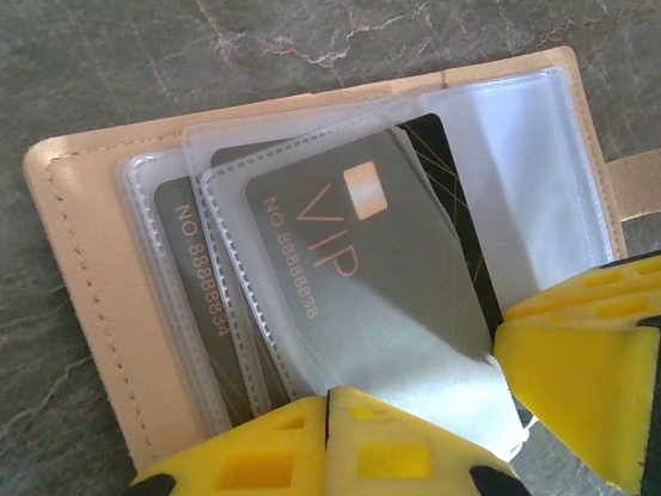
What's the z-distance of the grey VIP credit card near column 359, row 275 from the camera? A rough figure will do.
Roughly 4in.
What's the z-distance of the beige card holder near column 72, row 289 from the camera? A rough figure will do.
Roughly 3in.
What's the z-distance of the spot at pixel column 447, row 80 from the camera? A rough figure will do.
Roughly 5in.
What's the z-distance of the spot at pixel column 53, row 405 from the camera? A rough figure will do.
Roughly 3in.
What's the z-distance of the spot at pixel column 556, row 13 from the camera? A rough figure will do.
Roughly 6in.
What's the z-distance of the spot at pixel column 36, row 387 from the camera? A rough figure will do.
Roughly 3in.
